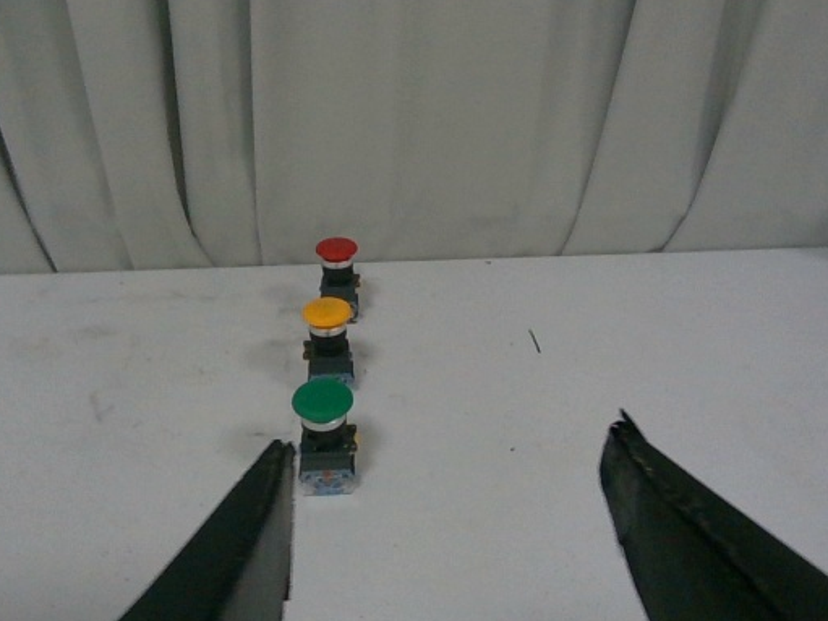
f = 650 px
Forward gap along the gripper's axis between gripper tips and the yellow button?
340 millimeters
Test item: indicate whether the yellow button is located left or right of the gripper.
Left
